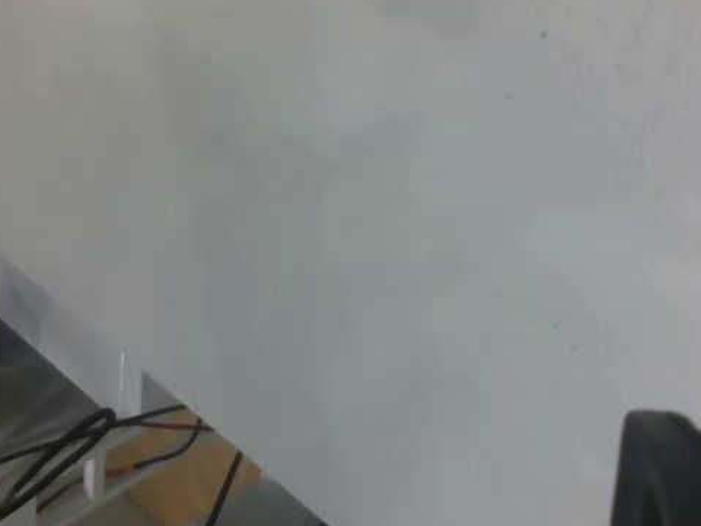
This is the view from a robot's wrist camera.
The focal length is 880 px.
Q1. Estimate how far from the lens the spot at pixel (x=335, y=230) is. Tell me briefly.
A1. The z-distance from the camera to the spot at pixel (x=335, y=230) is 30.4 centimeters.

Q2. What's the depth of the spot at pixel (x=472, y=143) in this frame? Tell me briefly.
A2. Looking through the camera, the spot at pixel (x=472, y=143) is about 25.5 centimeters away.

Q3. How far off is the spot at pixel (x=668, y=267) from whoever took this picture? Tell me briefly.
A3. The spot at pixel (x=668, y=267) is at a depth of 22.9 centimeters.

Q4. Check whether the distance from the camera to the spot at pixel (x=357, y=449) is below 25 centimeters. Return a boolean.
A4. false

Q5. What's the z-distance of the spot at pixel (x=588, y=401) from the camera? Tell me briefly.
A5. Measured from the camera, the spot at pixel (x=588, y=401) is 25.9 centimeters away.

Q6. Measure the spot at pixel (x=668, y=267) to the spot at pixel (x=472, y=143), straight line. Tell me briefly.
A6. From the spot at pixel (x=668, y=267) to the spot at pixel (x=472, y=143) it is 6.4 centimeters.

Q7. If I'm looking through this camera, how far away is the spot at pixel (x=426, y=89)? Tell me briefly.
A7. Relative to the camera, the spot at pixel (x=426, y=89) sits at a depth of 26.0 centimeters.

